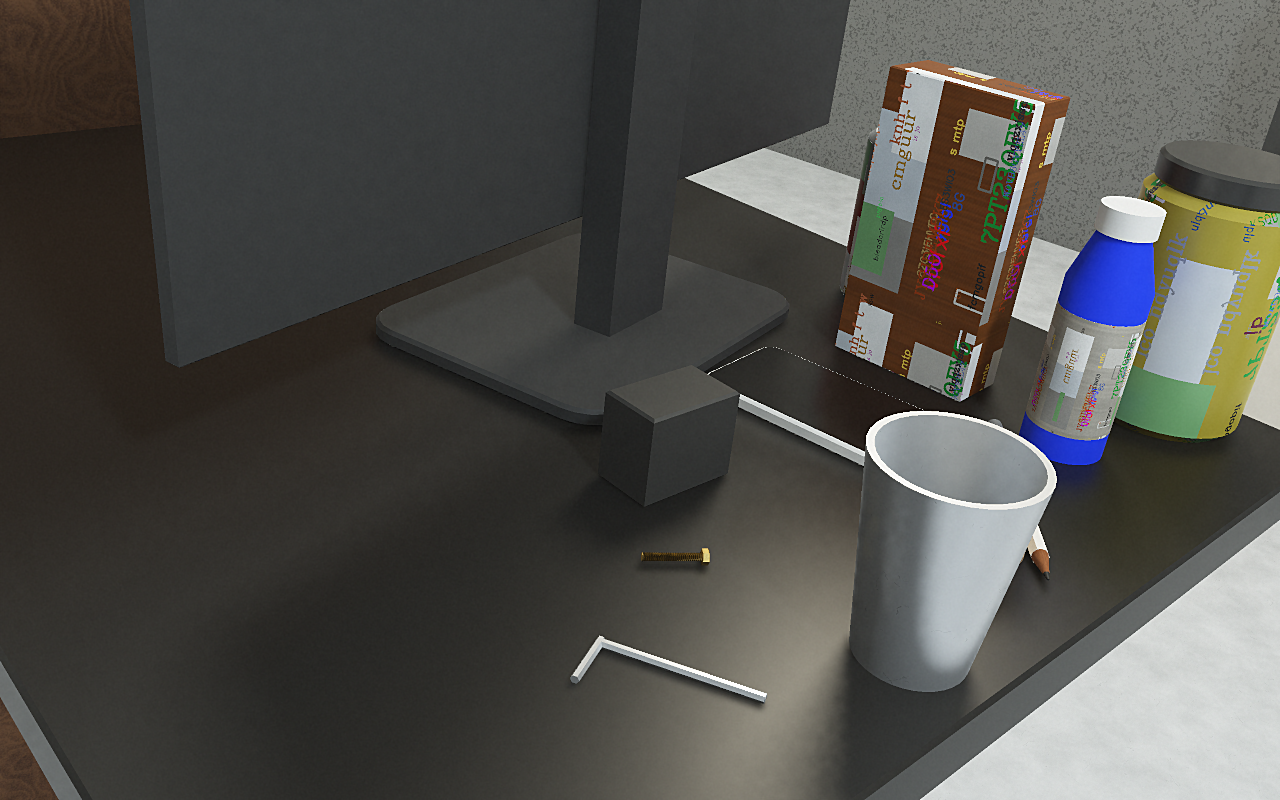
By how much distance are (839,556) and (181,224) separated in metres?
0.300

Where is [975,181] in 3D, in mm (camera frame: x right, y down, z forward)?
(175, -114, 615)

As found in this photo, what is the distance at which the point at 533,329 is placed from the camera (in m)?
0.666

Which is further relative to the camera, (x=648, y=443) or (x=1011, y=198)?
(x=1011, y=198)

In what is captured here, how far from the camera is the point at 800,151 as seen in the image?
354.0 centimetres

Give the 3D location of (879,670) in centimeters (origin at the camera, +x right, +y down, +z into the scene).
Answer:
(9.0, 10.2, 44.4)

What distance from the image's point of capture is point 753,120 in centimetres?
78.2

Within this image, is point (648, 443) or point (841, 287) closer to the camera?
point (648, 443)

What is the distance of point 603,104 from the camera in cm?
61.4

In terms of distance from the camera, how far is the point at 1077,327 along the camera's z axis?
580mm

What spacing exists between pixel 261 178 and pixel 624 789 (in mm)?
265

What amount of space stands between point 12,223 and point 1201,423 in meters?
0.723

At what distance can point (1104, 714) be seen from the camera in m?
1.477

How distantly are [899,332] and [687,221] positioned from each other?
0.840ft

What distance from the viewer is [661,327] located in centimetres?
68.5

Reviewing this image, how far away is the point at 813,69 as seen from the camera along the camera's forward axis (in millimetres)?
833

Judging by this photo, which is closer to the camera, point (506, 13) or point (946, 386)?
point (506, 13)
